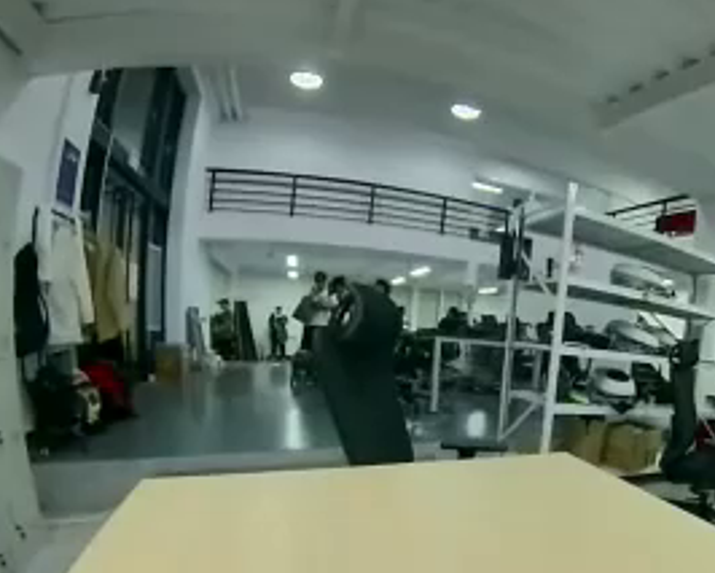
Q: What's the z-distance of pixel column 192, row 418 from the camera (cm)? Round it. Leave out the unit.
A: 327
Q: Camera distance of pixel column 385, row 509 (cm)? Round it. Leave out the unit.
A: 58
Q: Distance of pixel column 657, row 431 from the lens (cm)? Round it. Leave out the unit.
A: 202
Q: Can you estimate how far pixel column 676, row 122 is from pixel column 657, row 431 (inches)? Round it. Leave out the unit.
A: 90
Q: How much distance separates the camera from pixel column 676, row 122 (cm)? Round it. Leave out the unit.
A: 248
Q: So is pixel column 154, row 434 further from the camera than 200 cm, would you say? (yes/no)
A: yes
